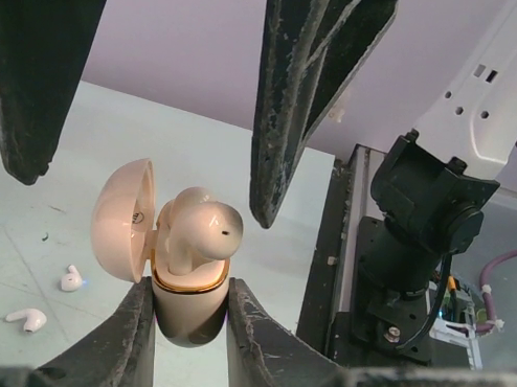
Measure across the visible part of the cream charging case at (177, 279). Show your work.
Physical size ≈ 5.3 cm
Endpoints: (104, 186), (218, 332)
Apparent size = √((218 − 104)² + (332 − 186)²) = 185 px
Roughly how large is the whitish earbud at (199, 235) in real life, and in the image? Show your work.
Physical size ≈ 2.1 cm
Endpoints: (167, 248), (241, 219)
Apparent size = √((241 − 167)² + (248 − 219)²) = 79 px
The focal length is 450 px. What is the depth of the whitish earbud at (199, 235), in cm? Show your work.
Distance = focal length × physical size ÷ apparent size = 450 × 2.1 ÷ 79 = 12.0 cm
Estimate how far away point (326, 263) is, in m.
0.482
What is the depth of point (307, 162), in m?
0.645
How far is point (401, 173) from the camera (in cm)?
37.6
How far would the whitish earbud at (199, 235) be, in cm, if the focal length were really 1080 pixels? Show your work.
Distance = focal length × physical size ÷ apparent size = 1080 × 2.1 ÷ 79 = 28.7 cm
